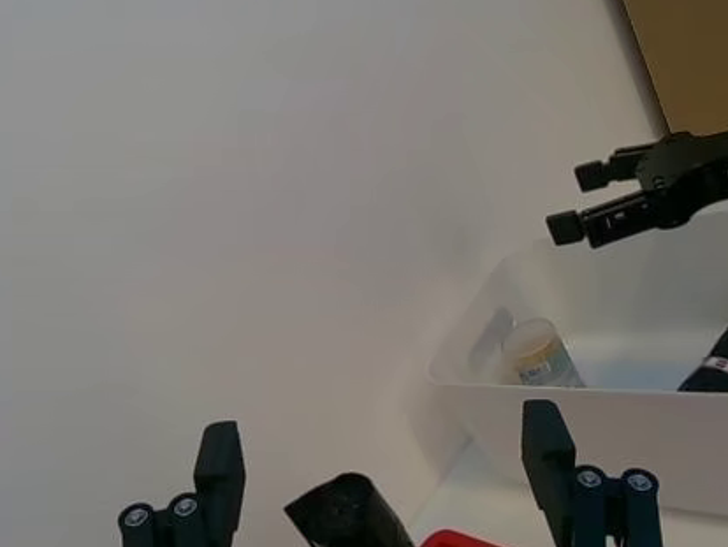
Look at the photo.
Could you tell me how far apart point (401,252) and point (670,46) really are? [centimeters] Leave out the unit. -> 43.8
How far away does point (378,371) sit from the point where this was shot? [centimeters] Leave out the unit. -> 56.8
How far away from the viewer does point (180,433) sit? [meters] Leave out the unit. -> 0.452
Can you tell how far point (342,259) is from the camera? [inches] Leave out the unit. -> 21.4
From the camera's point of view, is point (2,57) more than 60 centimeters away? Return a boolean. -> False
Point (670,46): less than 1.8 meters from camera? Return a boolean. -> True
